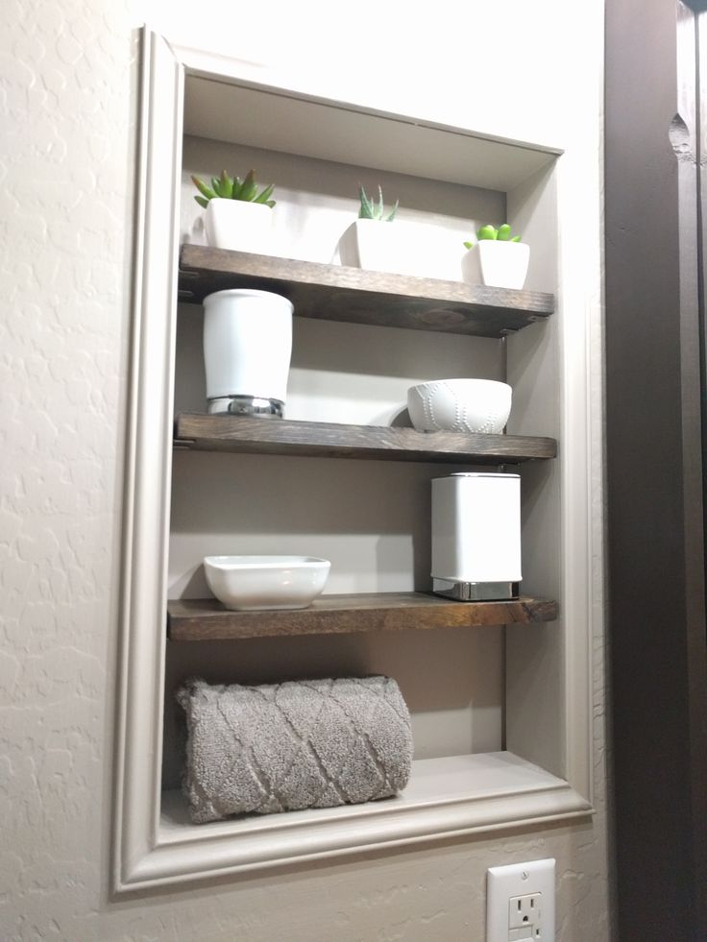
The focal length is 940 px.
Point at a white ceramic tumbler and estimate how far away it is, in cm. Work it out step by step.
Position in the image: (247, 350)
Edges: (247, 288), (247, 414)
Apparent span = 414 − 288 = 126 px
Real span ≈ 12.0 cm
Depth = focal length × real span / apparent span = 940 × 12.0 / 126 = 89.5 cm
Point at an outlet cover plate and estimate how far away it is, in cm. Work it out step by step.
Position in the image: (520, 888)
Edges: (486, 941), (550, 857)
Apparent span = √((550 − 486)² + (941 − 857)²) = 106 px
Real span ≈ 10.5 cm
Depth = focal length × real span / apparent span = 940 × 10.5 / 106 = 93.1 cm
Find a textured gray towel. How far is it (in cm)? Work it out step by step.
Position in the image: (294, 745)
Edges: (186, 755), (411, 734)
Apparent span = √((411 − 186)² + (755 − 734)²) = 226 px
Real span ≈ 21.1 cm
Depth = focal length × real span / apparent span = 940 × 21.1 / 226 = 87.8 cm
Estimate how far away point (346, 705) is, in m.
0.90
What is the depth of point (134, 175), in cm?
85.3
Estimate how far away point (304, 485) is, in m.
1.02
